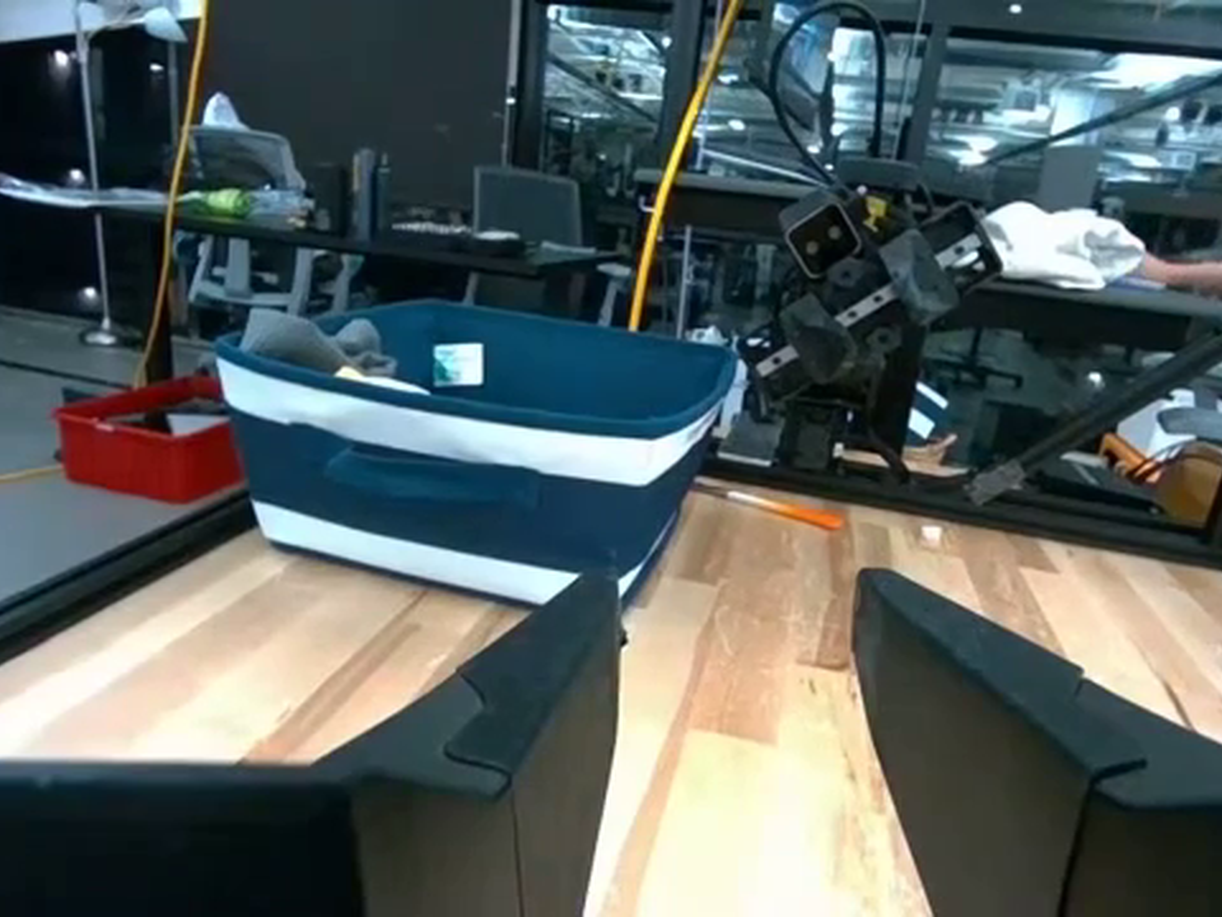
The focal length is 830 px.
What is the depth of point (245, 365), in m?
0.484
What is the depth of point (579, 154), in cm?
282.4
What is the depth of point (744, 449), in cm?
79.6
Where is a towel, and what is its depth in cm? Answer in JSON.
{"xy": [1070, 250], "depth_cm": 80.4}
